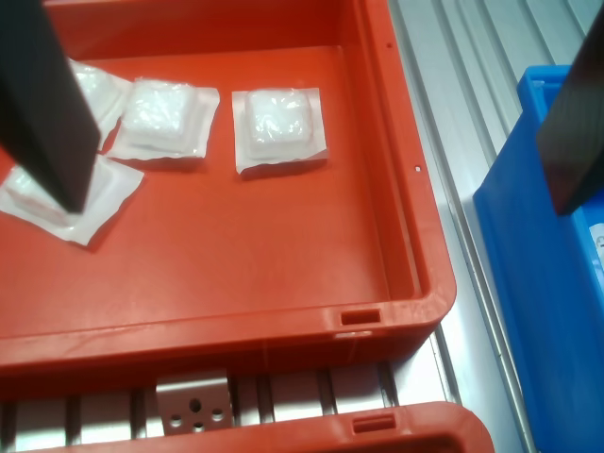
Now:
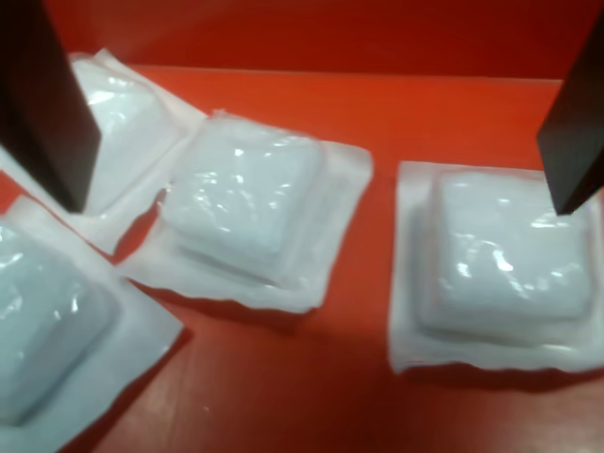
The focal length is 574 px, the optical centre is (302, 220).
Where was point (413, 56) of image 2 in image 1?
[232, 42]
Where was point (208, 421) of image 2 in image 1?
[163, 209]
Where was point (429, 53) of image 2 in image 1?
[239, 40]
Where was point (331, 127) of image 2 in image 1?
[197, 81]
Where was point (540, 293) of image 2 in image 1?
[289, 133]
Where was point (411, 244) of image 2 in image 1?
[241, 127]
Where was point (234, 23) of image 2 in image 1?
[139, 33]
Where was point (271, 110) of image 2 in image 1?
[165, 76]
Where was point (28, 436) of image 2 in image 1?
[85, 224]
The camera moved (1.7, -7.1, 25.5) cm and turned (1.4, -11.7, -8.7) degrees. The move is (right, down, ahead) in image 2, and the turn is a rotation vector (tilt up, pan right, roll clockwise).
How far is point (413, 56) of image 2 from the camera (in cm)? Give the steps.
Same point in image 1: (232, 42)
Lens distortion: small
With the camera's turn undone = (232, 42) rotated by (-1.4, 11.7, 8.7) degrees = (376, 58)
Parallax in x = 376 − 413 = -37 px
Pixels from centre = 376 − 302 = 74 px
Depth = (focal length × move right − pixels from centre × move ahead) ÷ parallax = (574 × 1.7 − 74 × 25.5) ÷ (-37) = (975.8 − 1887) ÷ (-37) = -911.2 ÷ (-37) = 24.6 cm
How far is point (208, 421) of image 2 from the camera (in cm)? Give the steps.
Same point in image 1: (163, 209)
Lens distortion: small
With the camera's turn undone = (163, 209) rotated by (-1.4, 11.7, 8.7) degrees = (285, 212)
Parallax in y = 212 − 421 = -209 px
Pixels from centre = 212 − 220 = -8 px
Depth = (focal length × move down − pixels from centre × move ahead) ÷ parallax = (574 × (-7.1) − (-8) × 25.5) ÷ (-209) = (-4075.4 − (-204)) ÷ (-209) = -3871.4 ÷ (-209) = 18.5 cm
